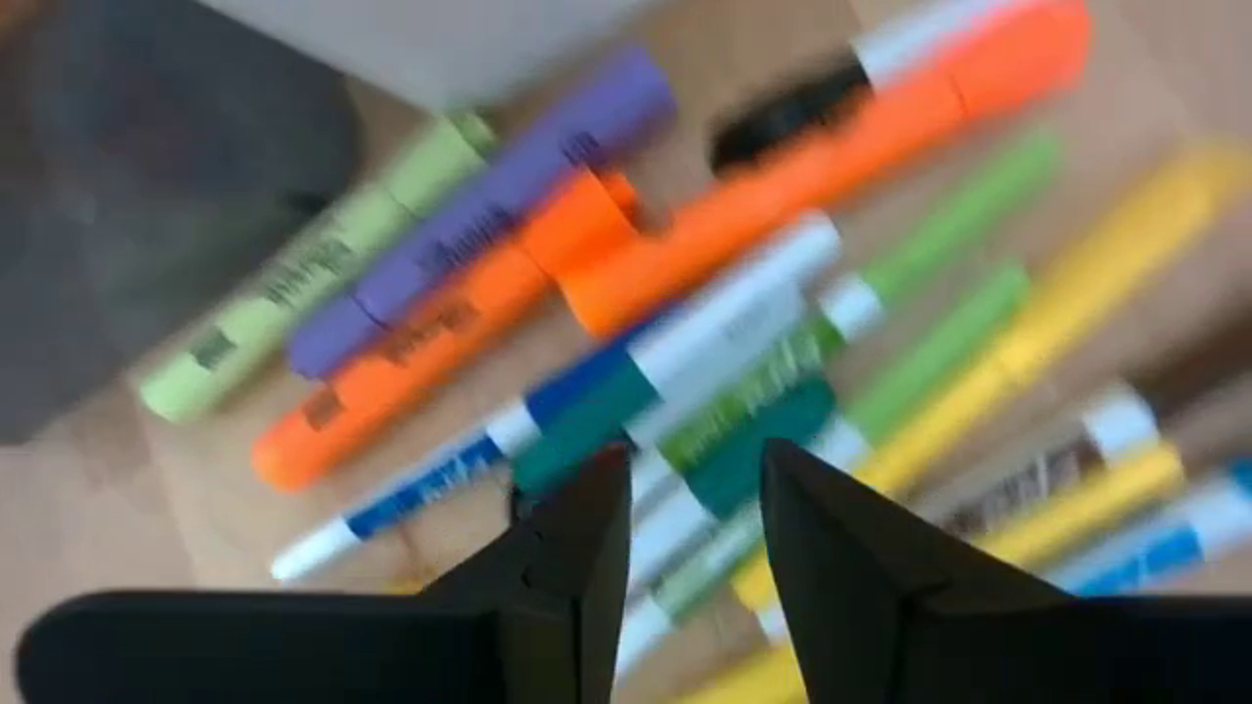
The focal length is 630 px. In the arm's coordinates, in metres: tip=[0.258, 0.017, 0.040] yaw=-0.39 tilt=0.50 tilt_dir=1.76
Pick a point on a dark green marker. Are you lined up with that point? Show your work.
Dark green marker: pixel (736, 435)
Spot straight below the gripper: (720, 446)
Error right in the image: about 0.003 m
Error up in the image: about 0.002 m
Image right, in the arm's axes = (cos(yaw), sin(yaw)) = (cos(-0.39), sin(-0.39)) = (0.925, -0.380)
Image up, in the arm's axes = (-sin(yaw), cos(yaw)) = (0.380, 0.925)
Move = error right * image right + error up * image up = 0.003 * (0.925, -0.380) + 0.002 * (0.380, 0.925) = (0.004, 0.001) m
Goal = tip + move = (0.258, 0.017) + (0.004, 0.001) = (0.262, 0.018) m
Distance to move = sqrt(0.004^2 + 0.001^2) = 0.004 m
Lined up (within 0.02 m)? 0.004 < 0.02, so yes
